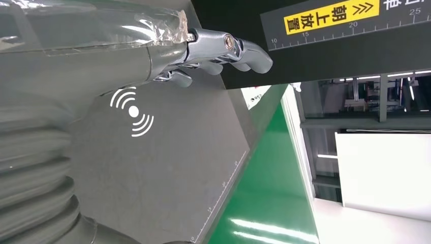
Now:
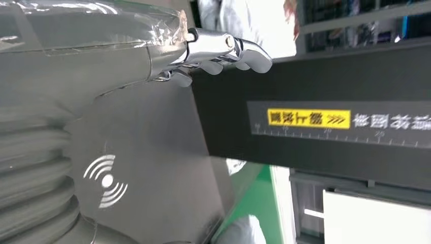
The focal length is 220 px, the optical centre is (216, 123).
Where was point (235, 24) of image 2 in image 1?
out of view
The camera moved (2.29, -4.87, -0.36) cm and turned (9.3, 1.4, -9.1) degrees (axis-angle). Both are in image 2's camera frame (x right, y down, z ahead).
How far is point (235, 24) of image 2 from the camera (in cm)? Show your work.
Same point in image 1: out of view, so can't triangulate
Depth: about 35.1 cm
